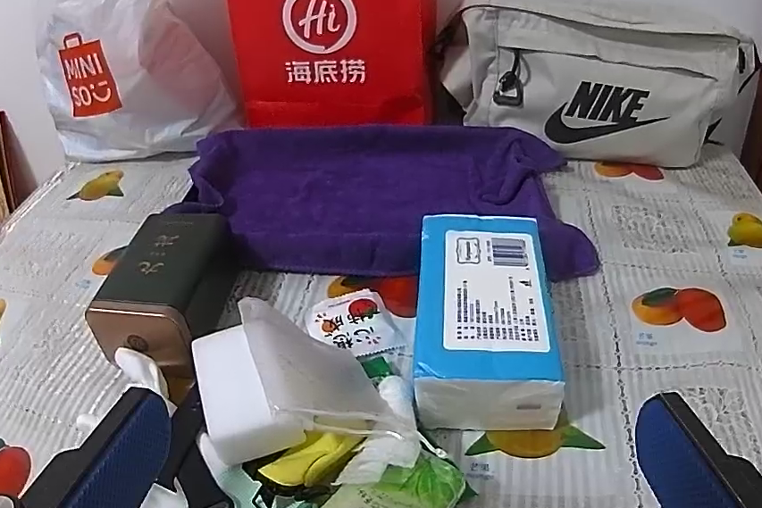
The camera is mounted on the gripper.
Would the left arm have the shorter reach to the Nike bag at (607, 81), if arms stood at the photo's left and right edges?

No

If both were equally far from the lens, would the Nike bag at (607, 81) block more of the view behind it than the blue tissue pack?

Yes

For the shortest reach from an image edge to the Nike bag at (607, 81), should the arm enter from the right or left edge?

Right

